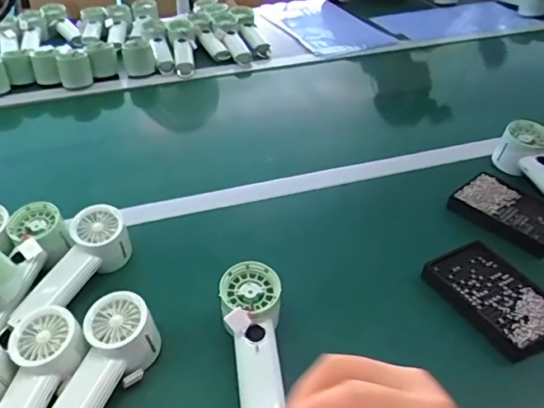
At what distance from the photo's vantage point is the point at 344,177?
758 millimetres

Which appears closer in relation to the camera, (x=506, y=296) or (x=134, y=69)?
(x=506, y=296)

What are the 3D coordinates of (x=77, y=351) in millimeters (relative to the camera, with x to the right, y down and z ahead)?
(-190, 144, 457)

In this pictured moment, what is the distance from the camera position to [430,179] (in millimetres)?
759

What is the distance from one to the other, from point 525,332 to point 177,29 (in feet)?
3.21

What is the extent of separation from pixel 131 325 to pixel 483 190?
510mm

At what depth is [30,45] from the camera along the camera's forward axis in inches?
47.54

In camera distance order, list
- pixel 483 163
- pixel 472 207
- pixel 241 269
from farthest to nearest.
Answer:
1. pixel 483 163
2. pixel 472 207
3. pixel 241 269

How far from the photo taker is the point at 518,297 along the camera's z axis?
0.56m

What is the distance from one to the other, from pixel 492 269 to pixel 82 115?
3.014ft

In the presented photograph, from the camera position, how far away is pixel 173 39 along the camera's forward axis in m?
1.15

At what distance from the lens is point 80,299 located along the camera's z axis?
61.0cm

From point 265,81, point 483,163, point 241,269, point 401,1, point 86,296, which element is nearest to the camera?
point 241,269

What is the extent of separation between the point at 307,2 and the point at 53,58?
2.661ft

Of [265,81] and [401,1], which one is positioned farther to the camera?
[401,1]

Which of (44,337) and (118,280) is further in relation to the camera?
(118,280)

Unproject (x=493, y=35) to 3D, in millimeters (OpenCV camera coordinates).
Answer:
(567, -434, 1268)

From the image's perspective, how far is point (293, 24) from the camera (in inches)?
52.60

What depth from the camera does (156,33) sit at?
115.3cm

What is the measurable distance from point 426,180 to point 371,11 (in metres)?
1.10

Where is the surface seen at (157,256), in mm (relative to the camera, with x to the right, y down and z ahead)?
(-158, 72, 649)

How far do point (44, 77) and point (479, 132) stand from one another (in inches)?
63.42

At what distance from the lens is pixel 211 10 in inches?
50.10
